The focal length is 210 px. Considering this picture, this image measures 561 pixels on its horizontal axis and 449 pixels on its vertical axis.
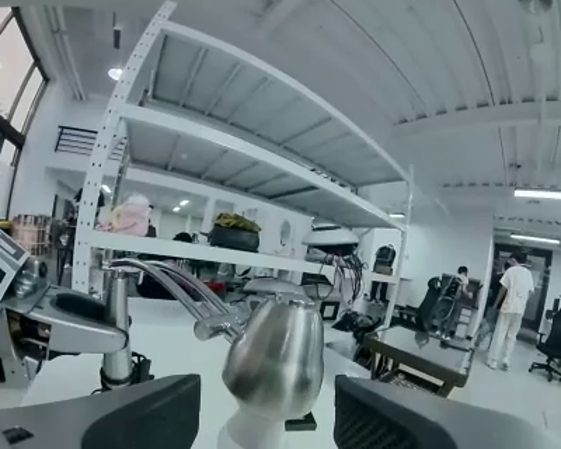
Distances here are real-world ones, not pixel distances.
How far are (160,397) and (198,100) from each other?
4.622ft

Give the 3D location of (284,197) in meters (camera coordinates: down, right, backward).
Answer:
(-0.180, 0.023, -1.404)

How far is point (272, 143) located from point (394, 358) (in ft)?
5.232

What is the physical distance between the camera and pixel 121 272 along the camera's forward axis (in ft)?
0.601

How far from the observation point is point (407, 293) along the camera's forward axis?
4.201 meters

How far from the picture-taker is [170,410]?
2.06 inches

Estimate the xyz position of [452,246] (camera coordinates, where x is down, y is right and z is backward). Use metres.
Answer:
(0.290, 3.540, -3.723)

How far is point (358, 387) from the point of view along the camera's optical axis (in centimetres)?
6.5

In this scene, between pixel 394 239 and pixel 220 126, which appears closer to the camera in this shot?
pixel 220 126

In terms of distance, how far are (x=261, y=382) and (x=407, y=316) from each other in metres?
2.880

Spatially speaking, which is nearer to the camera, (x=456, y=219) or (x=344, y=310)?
(x=344, y=310)

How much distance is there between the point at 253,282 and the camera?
49.20 inches

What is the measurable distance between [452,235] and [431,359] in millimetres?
4113

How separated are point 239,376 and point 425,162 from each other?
12.473 ft

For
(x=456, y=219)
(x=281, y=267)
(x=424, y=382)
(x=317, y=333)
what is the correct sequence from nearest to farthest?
(x=317, y=333)
(x=281, y=267)
(x=424, y=382)
(x=456, y=219)

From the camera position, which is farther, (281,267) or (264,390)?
(281,267)

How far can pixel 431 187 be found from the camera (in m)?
3.378

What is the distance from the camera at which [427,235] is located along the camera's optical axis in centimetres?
426.9

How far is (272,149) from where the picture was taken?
1.584 metres

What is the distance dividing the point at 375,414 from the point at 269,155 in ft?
2.923

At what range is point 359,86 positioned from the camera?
201.9cm

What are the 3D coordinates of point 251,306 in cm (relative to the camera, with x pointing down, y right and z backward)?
(46.8, -16.5, -113.9)

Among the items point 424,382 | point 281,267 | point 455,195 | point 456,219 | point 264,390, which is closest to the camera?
point 264,390
